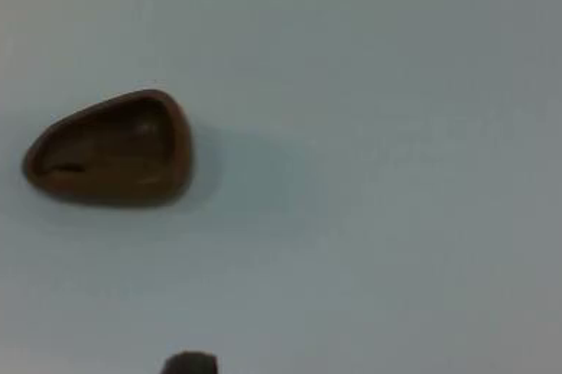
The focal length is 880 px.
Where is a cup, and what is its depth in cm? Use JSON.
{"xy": [110, 150], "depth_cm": 50.6}
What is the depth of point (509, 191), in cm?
48.9
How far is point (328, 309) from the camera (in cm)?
44.3
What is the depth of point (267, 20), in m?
0.59
